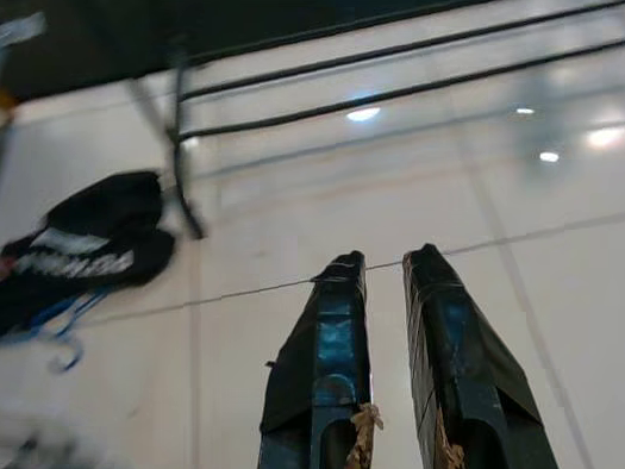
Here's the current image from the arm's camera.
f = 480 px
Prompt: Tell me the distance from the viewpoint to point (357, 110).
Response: 99.6 cm.

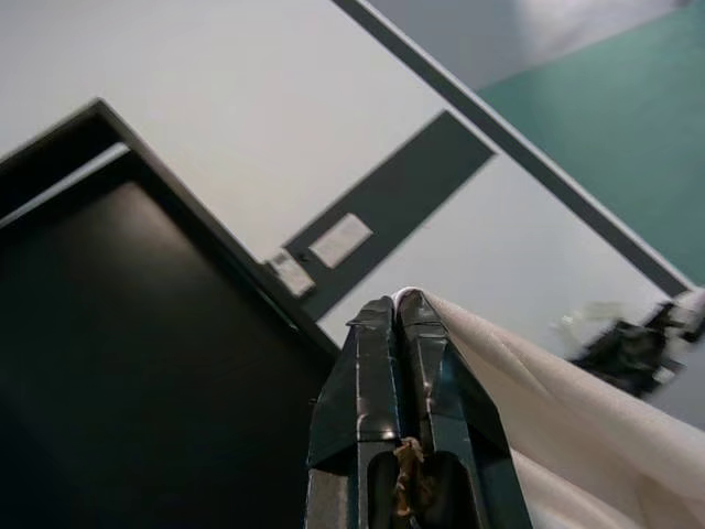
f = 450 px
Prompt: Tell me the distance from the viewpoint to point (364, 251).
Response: 118.0 cm.

